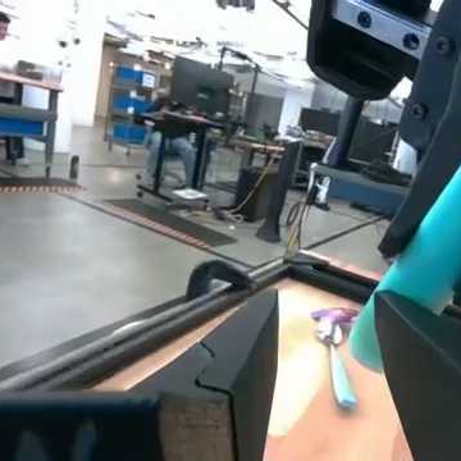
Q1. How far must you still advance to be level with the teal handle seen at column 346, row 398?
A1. 18.8 cm

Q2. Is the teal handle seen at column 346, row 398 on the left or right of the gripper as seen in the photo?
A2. right

